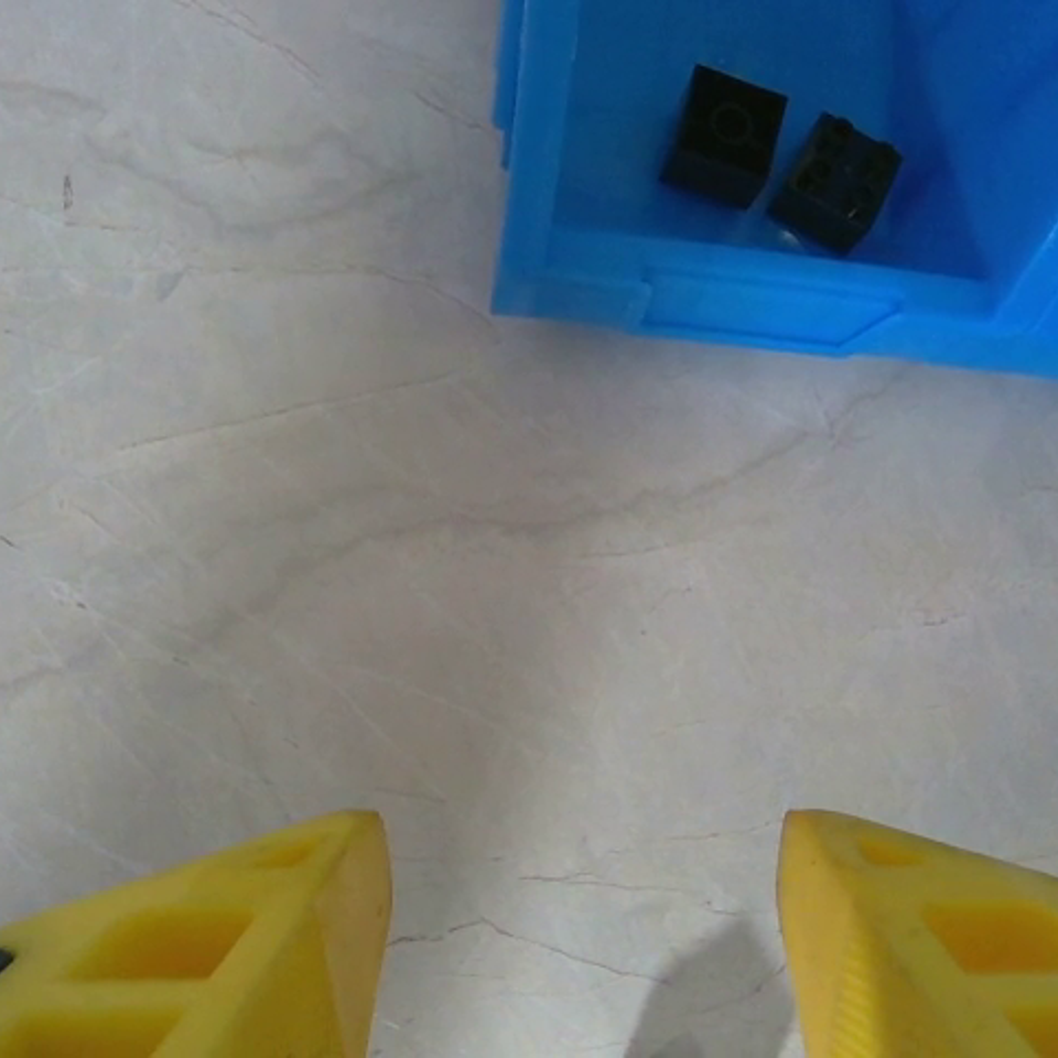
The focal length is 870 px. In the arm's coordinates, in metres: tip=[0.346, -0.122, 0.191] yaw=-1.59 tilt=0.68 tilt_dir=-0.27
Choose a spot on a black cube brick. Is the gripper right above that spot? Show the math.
Black cube brick: pixel (728, 133)
Spot straight below the gripper: (466, 762)
Error right in the image ≈ 0.078 m
Error up in the image ≈ 0.196 m
Image right, in the arm's axes = (cos(yaw), sin(yaw)) = (cos(-1.59), sin(-1.59)) = (-0.019, -1.000)
Image up, in the arm's axes = (-sin(yaw), cos(yaw)) = (1.000, -0.019)
Move = error right × image right + error up × image up = 0.078 × (-0.019, -1.000) + 0.196 × (1.000, -0.019) = (0.195, -0.082) m
Target = tip + move = (0.346, -0.122) + (0.195, -0.082) = (0.541, -0.204) m
Length of the move = √(0.195² + (-0.082)²) = 0.212 m
Lined up (within 0.02 m)? 0.212 ≥ 0.02, so no
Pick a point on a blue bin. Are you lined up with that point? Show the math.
Blue bin: pixel (1045, 122)
Spot straight below the gripper: (466, 762)
Error right in the image ≈ 0.143 m
Error up in the image ≈ 0.166 m
Image right, in the arm's axes = (cos(yaw), sin(yaw)) = (cos(-1.59), sin(-1.59)) = (-0.019, -1.000)
Image up, in the arm's axes = (-sin(yaw), cos(yaw)) = (1.000, -0.019)
Move = error right × image right + error up × image up = 0.143 × (-0.019, -1.000) + 0.166 × (1.000, -0.019) = (0.163, -0.146) m
Target = tip + move = (0.346, -0.122) + (0.163, -0.146) = (0.509, -0.268) m
Length of the move = √(0.163² + (-0.146)²) = 0.219 m
Lined up (within 0.02 m)? 0.219 ≥ 0.02, so no
